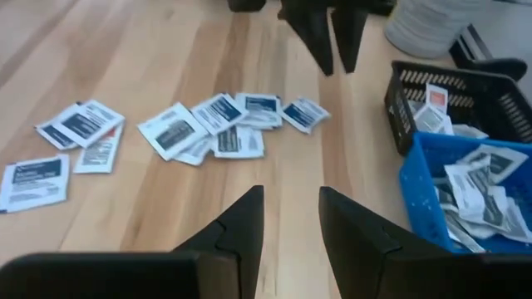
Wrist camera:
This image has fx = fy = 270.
[request] how far do the fingers have to go forward to get to the dark blue label @ [80, 124]
Reply in plain English.
[reply] The forward offset of the dark blue label @ [80, 124] from the gripper's fingertips along the gripper's axis is 16.9 cm.
[request] Is it the black bin @ [488, 105] or the blue bin @ [438, 149] that's closer to the gripper fingers? Reply in plain English.
[reply] In the comparison of the black bin @ [488, 105] and the blue bin @ [438, 149], the gripper's nearest is the blue bin.
[request] Can you confirm the jaws are lined up with the small white packet @ [219, 113] to within 3.1 cm? Write 1 for yes and 0 for no.
[reply] 0
[request] What's the depth of the small white packet @ [219, 113] in this frame? Reply in plain English.
[reply] Relative to the camera, the small white packet @ [219, 113] sits at a depth of 30.6 cm.
